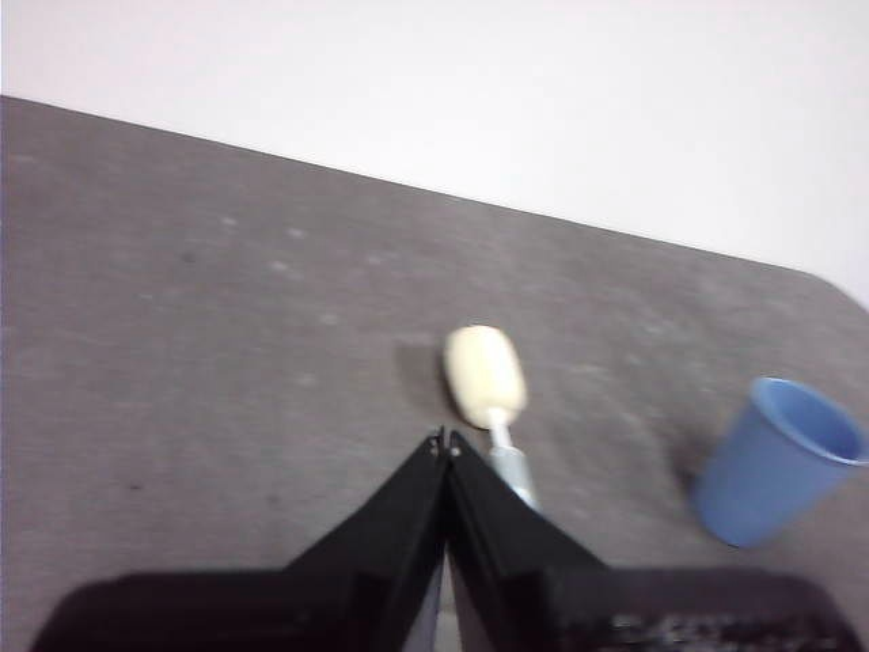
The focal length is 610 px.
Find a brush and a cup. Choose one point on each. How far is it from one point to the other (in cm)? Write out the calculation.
Brush: at (488, 382), depth ≈ 44.6 cm
Cup: at (777, 461), depth ≈ 40.5 cm
Offset in the image plane ≈ 19.2 cm
Depth offset = 44.6 - 40.5 = 4.1 cm
Total distance = √(offset in the image plane² + depth offset²) = √(19.2² + 4.1²) = 19.6 cm
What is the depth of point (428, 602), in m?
0.105
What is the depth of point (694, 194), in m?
0.894
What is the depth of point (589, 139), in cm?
81.0
